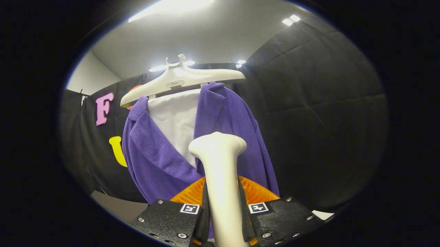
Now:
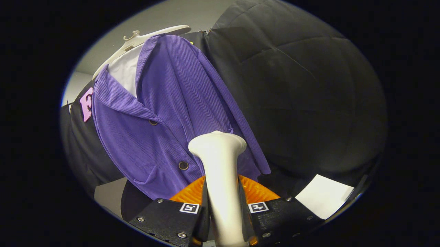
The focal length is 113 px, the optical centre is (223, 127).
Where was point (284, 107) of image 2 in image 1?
[301, 163]
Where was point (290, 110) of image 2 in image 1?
[305, 167]
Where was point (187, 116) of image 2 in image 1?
hidden
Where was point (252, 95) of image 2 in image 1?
[273, 146]
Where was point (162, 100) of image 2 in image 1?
hidden
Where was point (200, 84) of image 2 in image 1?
[256, 166]
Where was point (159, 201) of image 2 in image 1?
on the gripper
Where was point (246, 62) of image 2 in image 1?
[275, 114]
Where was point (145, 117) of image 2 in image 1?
hidden
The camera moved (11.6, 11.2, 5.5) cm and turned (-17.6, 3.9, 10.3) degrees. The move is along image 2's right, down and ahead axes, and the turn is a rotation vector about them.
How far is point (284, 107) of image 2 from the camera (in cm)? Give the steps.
Match in image 1: (301, 163)
Lens distortion: too large to triangulate
Depth ≈ 51.6 cm
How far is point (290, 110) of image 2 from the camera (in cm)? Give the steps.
Match in image 1: (305, 167)
Lens distortion: too large to triangulate
Depth ≈ 49.4 cm
